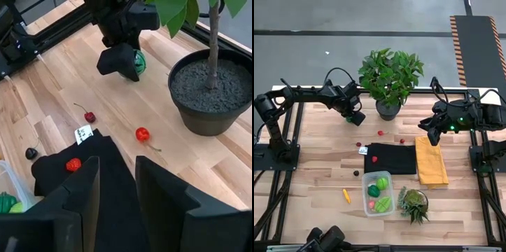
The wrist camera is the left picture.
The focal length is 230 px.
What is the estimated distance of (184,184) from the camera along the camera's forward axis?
0.077m

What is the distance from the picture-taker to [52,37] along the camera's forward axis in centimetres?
63.9

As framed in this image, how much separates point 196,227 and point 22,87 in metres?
0.607

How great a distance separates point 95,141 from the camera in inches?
16.91

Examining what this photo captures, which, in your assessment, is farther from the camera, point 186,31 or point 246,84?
point 186,31

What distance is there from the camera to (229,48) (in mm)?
486

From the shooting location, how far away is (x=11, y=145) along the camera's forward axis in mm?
477

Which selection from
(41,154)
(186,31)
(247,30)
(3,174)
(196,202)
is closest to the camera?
(196,202)

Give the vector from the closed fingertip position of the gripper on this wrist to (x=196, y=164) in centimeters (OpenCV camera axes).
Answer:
(11.4, 4.3, 26.9)

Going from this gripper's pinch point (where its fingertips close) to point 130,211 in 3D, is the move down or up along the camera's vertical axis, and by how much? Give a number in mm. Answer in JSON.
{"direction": "down", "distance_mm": 112}

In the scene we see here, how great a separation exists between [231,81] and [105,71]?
0.686 feet

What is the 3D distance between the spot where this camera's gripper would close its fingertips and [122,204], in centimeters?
26.6

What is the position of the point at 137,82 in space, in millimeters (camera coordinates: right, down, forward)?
(23, -95, 496)

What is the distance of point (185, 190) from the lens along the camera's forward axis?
0.237ft

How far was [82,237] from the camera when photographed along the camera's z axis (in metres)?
0.059

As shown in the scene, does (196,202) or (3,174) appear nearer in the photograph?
(196,202)

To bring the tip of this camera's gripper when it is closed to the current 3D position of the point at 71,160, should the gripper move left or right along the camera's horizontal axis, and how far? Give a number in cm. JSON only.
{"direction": "left", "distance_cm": 9.6}

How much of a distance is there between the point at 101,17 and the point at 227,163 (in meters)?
0.322

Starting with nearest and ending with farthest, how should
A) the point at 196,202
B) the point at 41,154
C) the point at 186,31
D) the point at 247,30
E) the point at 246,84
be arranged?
the point at 196,202 → the point at 246,84 → the point at 41,154 → the point at 186,31 → the point at 247,30

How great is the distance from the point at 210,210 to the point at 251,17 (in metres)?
2.142

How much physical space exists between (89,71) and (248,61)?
0.333 m

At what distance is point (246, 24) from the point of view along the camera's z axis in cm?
178.7

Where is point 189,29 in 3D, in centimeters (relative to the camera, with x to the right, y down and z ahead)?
(14.0, -21.8, 52.7)

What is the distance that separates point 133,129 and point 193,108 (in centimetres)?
14.4

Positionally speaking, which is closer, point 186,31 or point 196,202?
point 196,202

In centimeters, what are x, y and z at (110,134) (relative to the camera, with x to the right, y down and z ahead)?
(-3.2, 1.7, 44.1)

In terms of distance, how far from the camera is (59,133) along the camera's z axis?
0.468m
